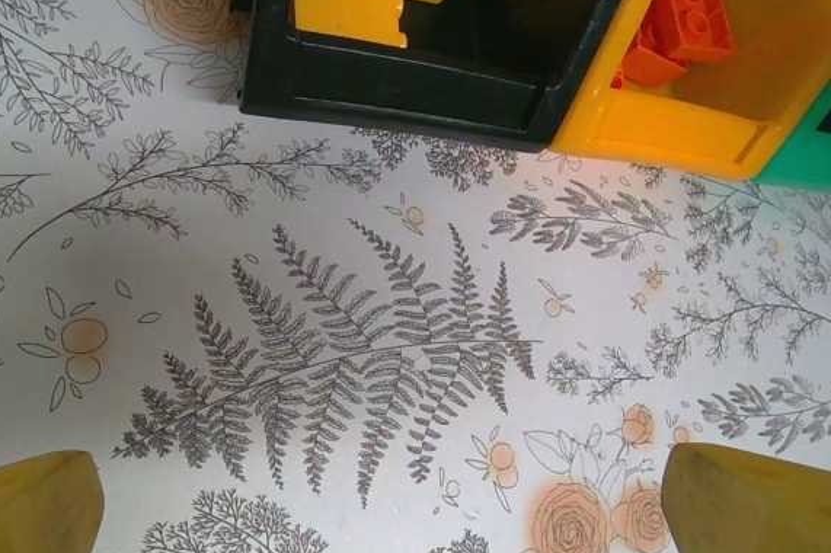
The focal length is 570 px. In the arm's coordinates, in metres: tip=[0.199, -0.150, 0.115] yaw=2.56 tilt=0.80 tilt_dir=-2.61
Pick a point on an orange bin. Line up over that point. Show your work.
Orange bin: pixel (719, 120)
Spot straight below the gripper: (251, 443)
Gap right in the picture ~ 0.187 m
Gap up in the picture ~ 0.129 m
Picture right, in the arm's axes = (cos(yaw), sin(yaw)) = (cos(2.56), sin(2.56)) = (-0.836, 0.549)
Picture up, in the arm's axes = (-sin(yaw), cos(yaw)) = (-0.549, -0.836)
Move = gap right * picture right + gap up * picture up = 0.187 * (-0.836, 0.549) + 0.129 * (-0.549, -0.836) = (-0.227, -0.005) m
Target = tip + move = (0.199, -0.150) + (-0.227, -0.005) = (-0.028, -0.155) m
Length of the move = sqrt((-0.227)**2 + (-0.005)**2) = 0.227 m
Lined up before the move (within 0.02 m)? 0.227 >= 0.02, so no
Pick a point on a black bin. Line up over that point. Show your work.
Black bin: pixel (558, 3)
Spot straight below the gripper: (251, 443)
Gap right in the picture ~ 0.094 m
Gap up in the picture ~ 0.153 m
Picture right, in the arm's axes = (cos(yaw), sin(yaw)) = (cos(2.56), sin(2.56)) = (-0.836, 0.549)
Picture up, in the arm's axes = (-sin(yaw), cos(yaw)) = (-0.549, -0.836)
Move = gap right * picture right + gap up * picture up = 0.094 * (-0.836, 0.549) + 0.153 * (-0.549, -0.836) = (-0.163, -0.076) m
Target = tip + move = (0.199, -0.150) + (-0.163, -0.076) = (0.036, -0.226) m
Length of the move = sqrt((-0.163)**2 + (-0.076)**2) = 0.180 m
Lined up before the move (within 0.02 m)? 0.180 >= 0.02, so no
